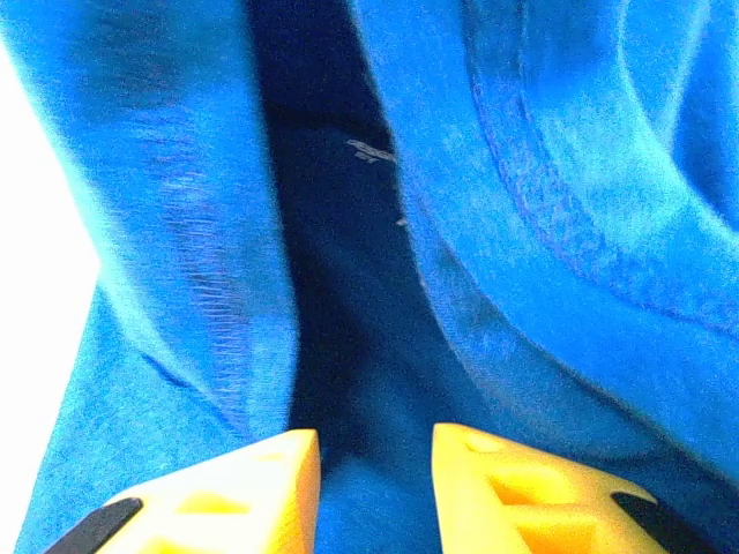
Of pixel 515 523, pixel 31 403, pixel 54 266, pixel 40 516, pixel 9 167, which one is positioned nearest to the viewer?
pixel 515 523

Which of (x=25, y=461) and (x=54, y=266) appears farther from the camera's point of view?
(x=54, y=266)

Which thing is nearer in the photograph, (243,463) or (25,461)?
(243,463)

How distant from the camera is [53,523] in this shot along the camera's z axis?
149mm

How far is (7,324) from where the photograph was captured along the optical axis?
0.660 ft

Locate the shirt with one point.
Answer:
(520, 173)

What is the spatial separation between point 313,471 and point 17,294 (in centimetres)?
20.2

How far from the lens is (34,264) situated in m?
0.223

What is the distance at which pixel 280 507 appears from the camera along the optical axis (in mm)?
62

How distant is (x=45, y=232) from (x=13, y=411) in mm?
102

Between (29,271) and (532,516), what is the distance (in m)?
0.252

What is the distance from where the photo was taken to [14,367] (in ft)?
0.618

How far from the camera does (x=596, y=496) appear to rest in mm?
62

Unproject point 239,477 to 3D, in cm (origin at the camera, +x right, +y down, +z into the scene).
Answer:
(-2.1, 3.2, 7.2)

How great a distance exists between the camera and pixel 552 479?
7.0 cm

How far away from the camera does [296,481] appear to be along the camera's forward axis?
0.070 meters

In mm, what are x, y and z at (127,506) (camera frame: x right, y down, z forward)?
(-34, 32, 63)

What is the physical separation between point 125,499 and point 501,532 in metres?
0.053
